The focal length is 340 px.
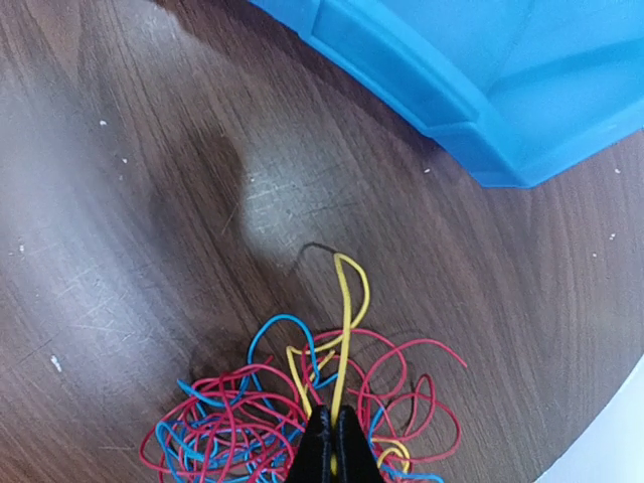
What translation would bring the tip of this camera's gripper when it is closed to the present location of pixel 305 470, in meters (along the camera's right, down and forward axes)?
(-0.006, -0.006, -0.032)

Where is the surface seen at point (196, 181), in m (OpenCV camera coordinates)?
(-0.058, -0.026, 0.143)

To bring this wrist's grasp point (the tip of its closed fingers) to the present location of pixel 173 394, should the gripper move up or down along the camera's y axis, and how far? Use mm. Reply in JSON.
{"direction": "down", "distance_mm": 25}

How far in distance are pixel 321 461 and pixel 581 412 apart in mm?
360

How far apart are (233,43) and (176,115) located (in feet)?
0.14

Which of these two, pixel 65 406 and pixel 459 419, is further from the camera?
pixel 459 419

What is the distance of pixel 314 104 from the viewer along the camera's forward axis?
153 mm

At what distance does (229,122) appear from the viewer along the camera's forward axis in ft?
0.47

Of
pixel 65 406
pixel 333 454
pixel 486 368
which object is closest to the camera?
pixel 333 454

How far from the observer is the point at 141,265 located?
14.0 centimetres

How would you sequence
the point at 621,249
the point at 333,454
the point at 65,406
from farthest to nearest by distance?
1. the point at 621,249
2. the point at 65,406
3. the point at 333,454

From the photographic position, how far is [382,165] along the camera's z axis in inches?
6.51

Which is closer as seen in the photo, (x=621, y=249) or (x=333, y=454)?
(x=333, y=454)

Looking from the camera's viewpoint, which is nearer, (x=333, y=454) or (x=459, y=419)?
(x=333, y=454)

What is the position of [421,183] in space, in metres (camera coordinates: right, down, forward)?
(0.049, -0.029, 0.172)

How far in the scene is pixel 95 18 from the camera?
0.12 meters

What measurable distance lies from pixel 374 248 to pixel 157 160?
0.367ft

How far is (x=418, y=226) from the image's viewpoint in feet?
0.57

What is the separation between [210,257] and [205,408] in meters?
0.08

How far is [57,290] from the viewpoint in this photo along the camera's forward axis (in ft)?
0.42

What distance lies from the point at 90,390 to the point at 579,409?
16.33 inches

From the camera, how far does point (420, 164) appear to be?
17.1cm

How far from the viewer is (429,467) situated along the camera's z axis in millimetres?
204

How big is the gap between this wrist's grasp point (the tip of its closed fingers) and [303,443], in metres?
0.02

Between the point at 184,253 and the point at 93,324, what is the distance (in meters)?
0.06

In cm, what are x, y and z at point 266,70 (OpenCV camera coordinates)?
(-2.8, -7.8, 14.5)

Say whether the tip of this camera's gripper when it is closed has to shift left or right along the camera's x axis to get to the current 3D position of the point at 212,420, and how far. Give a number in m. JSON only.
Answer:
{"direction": "left", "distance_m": 0.058}
